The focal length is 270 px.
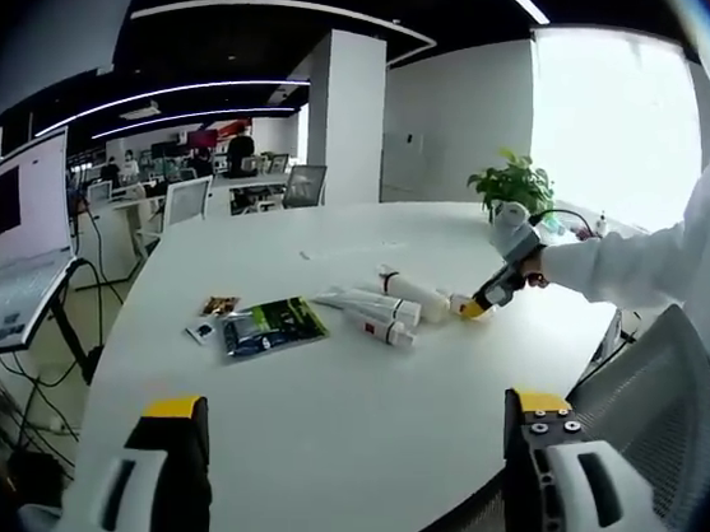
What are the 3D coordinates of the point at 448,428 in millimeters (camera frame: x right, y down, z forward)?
(100, 175, 240)

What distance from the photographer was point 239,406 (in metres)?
0.26

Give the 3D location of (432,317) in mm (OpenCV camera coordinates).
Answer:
(124, 82, 412)

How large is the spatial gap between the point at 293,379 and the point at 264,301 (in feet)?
0.66

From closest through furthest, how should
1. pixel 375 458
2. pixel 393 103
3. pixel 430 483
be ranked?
pixel 430 483
pixel 375 458
pixel 393 103

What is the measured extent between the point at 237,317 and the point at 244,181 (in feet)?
8.68

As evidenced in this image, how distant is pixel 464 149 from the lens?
8.989 ft

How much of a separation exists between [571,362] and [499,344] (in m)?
0.14

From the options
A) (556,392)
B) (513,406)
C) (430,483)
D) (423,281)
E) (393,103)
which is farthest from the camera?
(393,103)

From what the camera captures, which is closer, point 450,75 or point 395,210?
point 395,210

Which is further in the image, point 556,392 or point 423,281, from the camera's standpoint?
point 423,281

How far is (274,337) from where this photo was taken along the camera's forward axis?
370mm

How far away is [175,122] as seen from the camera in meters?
4.45

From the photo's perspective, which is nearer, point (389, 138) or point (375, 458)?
point (375, 458)

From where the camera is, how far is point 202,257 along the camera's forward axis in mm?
647

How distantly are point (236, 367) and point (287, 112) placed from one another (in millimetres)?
6288

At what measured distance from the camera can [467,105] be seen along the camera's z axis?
2554mm

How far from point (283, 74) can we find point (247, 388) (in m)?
5.93

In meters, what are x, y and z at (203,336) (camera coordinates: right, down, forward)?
(-0.234, 0.108, 0.358)

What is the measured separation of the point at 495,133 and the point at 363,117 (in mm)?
1519

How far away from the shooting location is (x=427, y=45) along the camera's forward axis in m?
2.73

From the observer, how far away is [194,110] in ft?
14.98

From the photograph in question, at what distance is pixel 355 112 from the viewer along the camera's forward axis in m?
2.79
